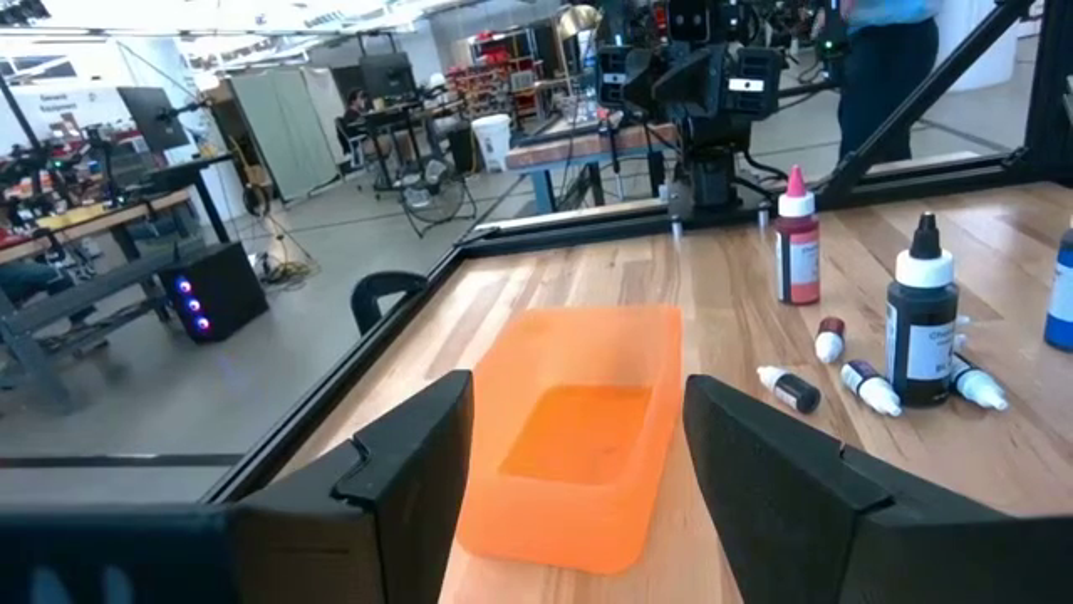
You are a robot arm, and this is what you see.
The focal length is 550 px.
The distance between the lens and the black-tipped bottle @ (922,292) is 31.0 cm.
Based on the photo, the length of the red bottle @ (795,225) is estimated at 11.8 cm.
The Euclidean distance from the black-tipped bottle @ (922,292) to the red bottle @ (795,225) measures 15.7 cm.
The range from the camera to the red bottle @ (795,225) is 45.5 cm.
